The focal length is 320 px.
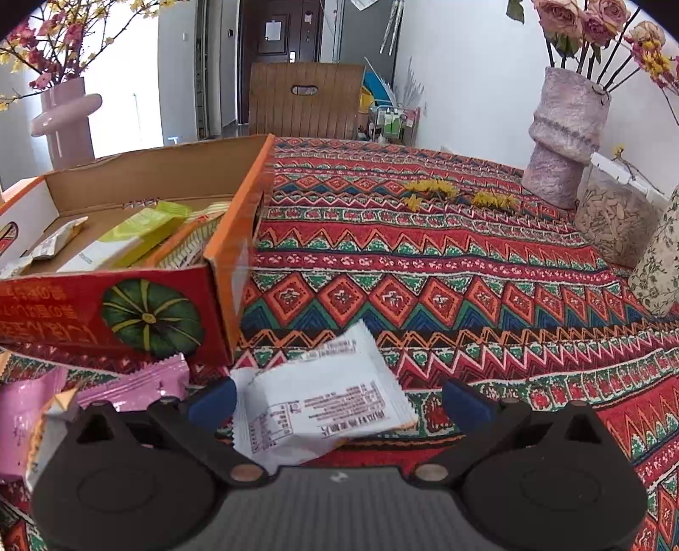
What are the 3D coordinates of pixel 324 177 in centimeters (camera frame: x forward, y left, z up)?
(37.8, 2.0, 16.4)

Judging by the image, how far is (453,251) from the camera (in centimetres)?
26.9

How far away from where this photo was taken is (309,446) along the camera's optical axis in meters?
0.11

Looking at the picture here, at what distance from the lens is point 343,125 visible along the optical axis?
3.123 feet

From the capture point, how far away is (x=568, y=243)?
32.3 cm

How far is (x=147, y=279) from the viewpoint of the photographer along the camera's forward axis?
0.12 m

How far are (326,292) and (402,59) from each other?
8.696 feet

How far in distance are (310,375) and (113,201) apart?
1.133ft

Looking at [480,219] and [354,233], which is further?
[480,219]

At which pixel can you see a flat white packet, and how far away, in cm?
[322,402], 12.2 cm

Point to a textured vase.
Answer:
(560, 135)

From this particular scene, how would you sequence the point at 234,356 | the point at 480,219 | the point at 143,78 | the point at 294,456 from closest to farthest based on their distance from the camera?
the point at 294,456 → the point at 234,356 → the point at 480,219 → the point at 143,78

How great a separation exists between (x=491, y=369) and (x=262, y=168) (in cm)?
20.6

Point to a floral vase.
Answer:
(662,262)

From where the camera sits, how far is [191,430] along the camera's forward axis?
0.07 metres

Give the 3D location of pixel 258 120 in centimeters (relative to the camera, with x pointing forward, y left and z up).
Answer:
(95.1, 28.9, 65.6)

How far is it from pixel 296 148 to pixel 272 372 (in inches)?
17.81

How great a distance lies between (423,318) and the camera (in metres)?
0.20

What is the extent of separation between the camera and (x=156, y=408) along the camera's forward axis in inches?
2.96

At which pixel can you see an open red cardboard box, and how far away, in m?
[127,309], 0.125 m

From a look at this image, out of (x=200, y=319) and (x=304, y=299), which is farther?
(x=304, y=299)
